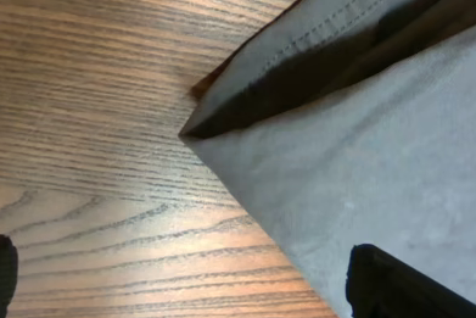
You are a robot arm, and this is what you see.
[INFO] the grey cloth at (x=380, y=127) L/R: right
